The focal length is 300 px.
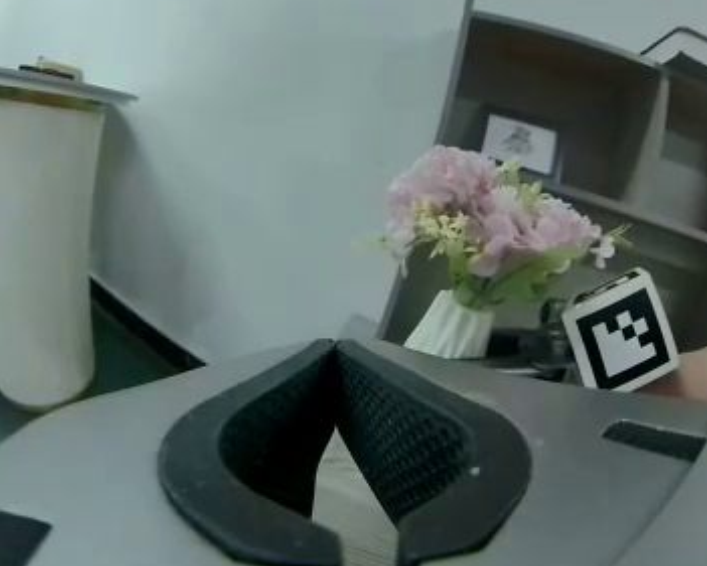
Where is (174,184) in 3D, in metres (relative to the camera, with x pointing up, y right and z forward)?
(0.242, -0.478, 0.694)

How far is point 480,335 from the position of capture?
0.771 ft

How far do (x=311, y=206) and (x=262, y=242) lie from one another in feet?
0.486

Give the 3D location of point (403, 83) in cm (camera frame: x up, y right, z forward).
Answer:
(36.1, 10.2, 47.8)

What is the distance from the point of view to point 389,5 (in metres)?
0.428

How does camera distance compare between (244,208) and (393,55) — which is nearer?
(393,55)

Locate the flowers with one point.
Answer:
(492, 220)

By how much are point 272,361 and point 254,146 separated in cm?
62.4

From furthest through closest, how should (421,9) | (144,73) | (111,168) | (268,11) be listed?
(111,168) → (144,73) → (268,11) → (421,9)

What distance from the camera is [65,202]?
45.8cm

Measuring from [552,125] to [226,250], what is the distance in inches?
28.83

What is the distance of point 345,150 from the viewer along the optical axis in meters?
0.548

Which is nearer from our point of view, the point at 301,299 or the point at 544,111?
the point at 544,111

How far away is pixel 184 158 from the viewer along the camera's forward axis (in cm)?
66.1

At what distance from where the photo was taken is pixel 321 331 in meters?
0.685

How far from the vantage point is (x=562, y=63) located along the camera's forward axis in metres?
0.353

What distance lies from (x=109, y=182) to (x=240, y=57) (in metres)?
0.631

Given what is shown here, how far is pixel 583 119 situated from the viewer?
0.411 m
